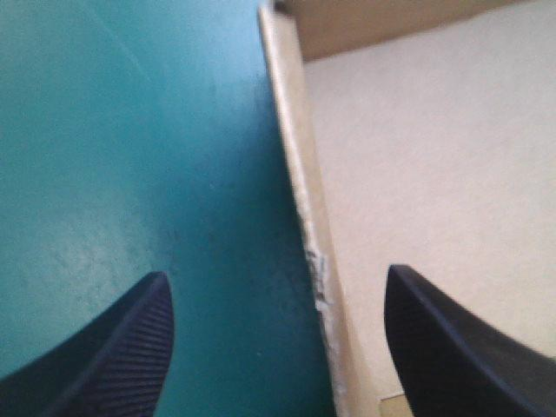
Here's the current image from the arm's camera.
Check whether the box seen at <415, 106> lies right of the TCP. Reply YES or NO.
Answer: YES.
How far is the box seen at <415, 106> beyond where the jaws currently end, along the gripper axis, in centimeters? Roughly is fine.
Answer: 11 centimeters from the fingertips.
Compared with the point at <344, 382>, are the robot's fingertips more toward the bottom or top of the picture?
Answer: The robot's fingertips are nearer the top of the picture than the point at <344, 382>.
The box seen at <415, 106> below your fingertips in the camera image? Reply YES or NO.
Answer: NO.
